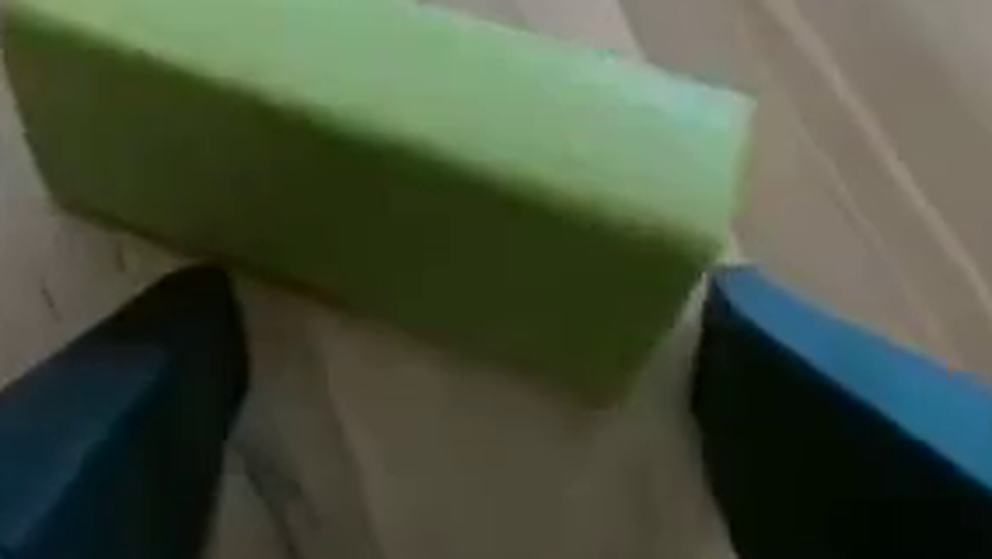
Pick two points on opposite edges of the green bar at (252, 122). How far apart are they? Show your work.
Physical span ~ 5.1 cm
Edges: (1, 47), (717, 263)
Apparent span = sqrt((717 - 1)**2 + (263 - 47)**2) = 748 px
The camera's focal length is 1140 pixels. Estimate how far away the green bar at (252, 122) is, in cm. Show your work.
Distance from the camera = focal length * physical span / apparent span = 1140 * 5.1 / 748 = 7.8 cm
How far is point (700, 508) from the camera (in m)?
0.093
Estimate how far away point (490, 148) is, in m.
0.076
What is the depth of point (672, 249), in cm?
7.4
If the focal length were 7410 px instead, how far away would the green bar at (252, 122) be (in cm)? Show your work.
Distance from the camera = focal length * physical span / apparent span = 7410 * 5.1 / 748 = 50.5 cm
